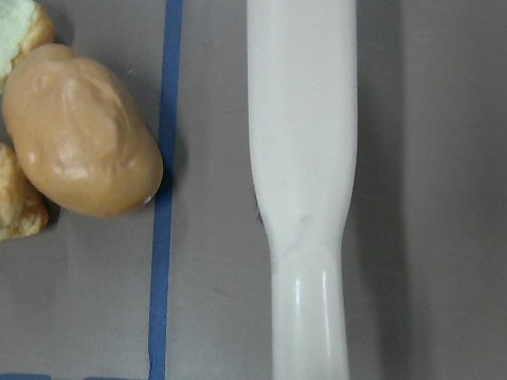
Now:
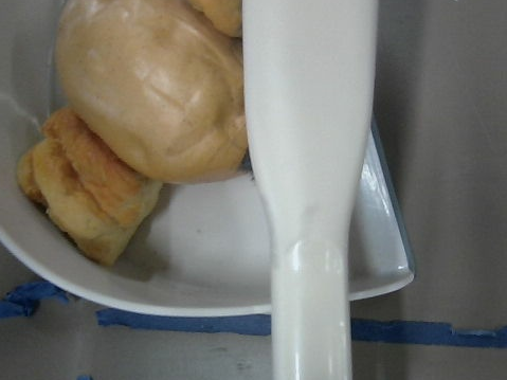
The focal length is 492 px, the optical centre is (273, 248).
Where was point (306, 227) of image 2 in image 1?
moved
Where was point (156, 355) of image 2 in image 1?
out of view
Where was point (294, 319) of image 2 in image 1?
moved
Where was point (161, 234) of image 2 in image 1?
out of view
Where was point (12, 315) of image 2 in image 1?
out of view
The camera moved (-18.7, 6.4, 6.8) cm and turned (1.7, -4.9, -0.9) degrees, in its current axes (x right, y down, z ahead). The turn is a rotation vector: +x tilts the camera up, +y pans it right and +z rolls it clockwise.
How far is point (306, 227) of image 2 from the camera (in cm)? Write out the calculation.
Same point in image 1: it moved, so can't triangulate
Estimated depth ≈ 14.5 cm
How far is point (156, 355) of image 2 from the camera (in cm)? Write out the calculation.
Same point in image 1: out of view, so can't triangulate
Estimated depth ≈ 23.9 cm
